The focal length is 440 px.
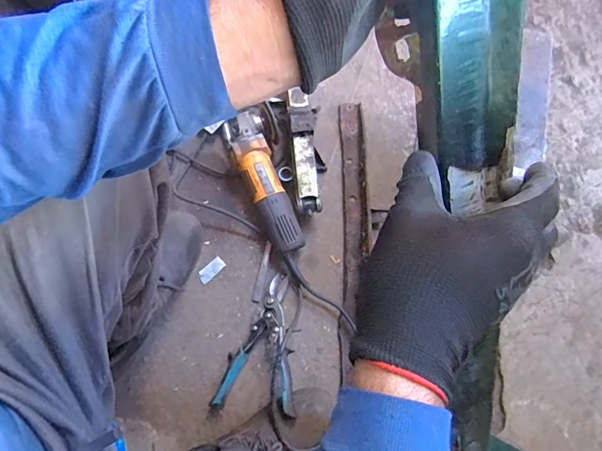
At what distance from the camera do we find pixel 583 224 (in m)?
0.831

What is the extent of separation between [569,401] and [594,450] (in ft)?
0.267

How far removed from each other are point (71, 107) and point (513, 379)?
2.538 feet

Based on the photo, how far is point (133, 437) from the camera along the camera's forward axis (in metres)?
0.708

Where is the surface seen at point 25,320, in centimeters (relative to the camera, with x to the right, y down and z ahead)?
(-22.0, 7.6, 35.1)

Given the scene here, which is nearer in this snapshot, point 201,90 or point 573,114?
point 201,90

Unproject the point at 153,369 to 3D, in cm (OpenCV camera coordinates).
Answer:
(-24.8, 24.2, 73.7)

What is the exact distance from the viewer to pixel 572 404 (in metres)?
0.741

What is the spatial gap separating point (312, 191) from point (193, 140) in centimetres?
26.0

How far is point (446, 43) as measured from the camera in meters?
0.270

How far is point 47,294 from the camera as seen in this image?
13.67 inches

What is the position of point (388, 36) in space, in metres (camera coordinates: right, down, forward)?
(0.062, -0.134, 0.310)

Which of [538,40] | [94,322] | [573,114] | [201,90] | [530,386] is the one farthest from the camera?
[573,114]

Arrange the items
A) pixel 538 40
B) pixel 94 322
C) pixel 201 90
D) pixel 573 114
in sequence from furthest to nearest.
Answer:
pixel 573 114 > pixel 538 40 > pixel 94 322 > pixel 201 90

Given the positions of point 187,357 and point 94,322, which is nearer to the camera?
point 94,322

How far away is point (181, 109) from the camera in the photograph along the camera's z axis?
25.6cm

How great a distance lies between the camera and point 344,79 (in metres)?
0.906

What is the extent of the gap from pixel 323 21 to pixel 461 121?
0.412 feet

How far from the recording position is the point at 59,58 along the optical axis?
24.0cm

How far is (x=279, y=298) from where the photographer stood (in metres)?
0.767

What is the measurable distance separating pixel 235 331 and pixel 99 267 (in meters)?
0.417

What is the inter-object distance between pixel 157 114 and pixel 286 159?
595 mm

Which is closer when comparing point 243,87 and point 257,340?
point 243,87
